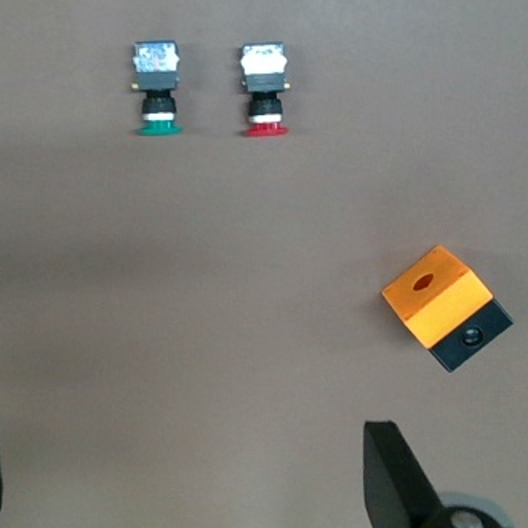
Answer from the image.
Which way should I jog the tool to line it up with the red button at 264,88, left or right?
right

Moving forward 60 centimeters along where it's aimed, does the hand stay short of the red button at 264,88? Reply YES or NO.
NO.

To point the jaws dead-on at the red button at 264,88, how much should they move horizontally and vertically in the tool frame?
5.0 centimeters right, then 11.9 centimeters up.

